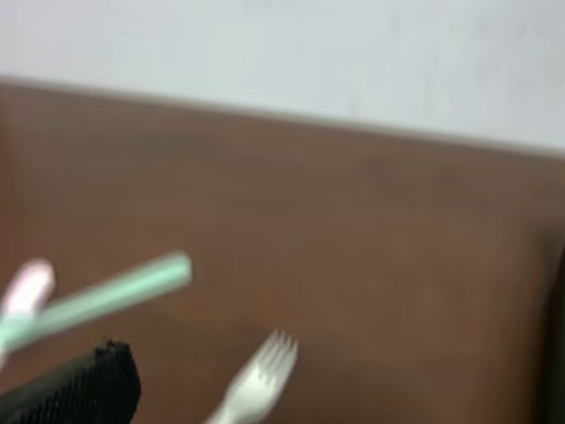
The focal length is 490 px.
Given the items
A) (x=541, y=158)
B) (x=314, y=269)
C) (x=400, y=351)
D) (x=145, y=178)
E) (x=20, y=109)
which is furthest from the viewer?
(x=20, y=109)

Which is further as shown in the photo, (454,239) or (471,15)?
(471,15)

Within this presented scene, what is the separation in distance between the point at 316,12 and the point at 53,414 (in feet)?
1.779

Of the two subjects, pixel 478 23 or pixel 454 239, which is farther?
pixel 478 23

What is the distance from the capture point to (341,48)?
0.568 m

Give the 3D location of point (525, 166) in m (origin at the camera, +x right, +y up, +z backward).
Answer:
(0.296, 0.056, -0.558)

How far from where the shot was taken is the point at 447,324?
0.359 metres

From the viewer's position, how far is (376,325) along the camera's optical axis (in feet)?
1.183

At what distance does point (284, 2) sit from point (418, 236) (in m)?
0.311

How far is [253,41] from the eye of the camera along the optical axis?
59.1cm

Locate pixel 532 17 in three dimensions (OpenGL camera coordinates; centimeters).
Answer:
(27.2, 21.3, -48.9)

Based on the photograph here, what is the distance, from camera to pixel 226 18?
0.584 metres

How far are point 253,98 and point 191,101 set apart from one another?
85mm

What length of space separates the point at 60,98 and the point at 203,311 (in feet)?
1.427

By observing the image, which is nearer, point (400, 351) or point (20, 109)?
point (400, 351)

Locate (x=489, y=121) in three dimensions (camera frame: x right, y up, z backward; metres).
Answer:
(0.256, 0.113, -0.571)

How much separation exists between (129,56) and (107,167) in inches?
7.38

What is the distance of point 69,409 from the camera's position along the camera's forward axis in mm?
84

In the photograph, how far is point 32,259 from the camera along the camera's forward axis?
42.0 cm

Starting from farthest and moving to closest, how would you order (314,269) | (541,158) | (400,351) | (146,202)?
(541,158)
(146,202)
(314,269)
(400,351)

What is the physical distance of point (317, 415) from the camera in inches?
11.92

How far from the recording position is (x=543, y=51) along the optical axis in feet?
1.663

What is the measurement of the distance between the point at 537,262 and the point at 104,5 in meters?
0.567
